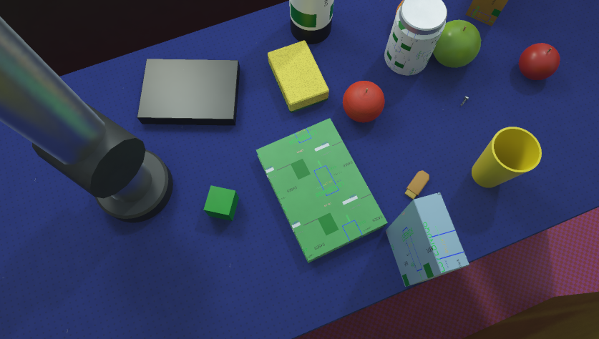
distance from camera to the box at <190, 92>: 74.1cm.
the sponge at <298, 76> range from camera: 74.2cm.
the plug at <417, 184> camera depth: 70.4cm.
depth reading for the cube at <221, 203>: 66.1cm.
lens-to-spot at pixel <318, 151> distance: 70.4cm.
estimated depth of the spot at pixel <589, 68>: 78.5cm.
the spot at pixel <113, 65>-the spot at pixel <59, 126> closer to camera: The spot at pixel <59, 126>.
the spot at pixel <555, 54> or the spot at pixel <547, 331> in front: The spot at pixel <555, 54>.
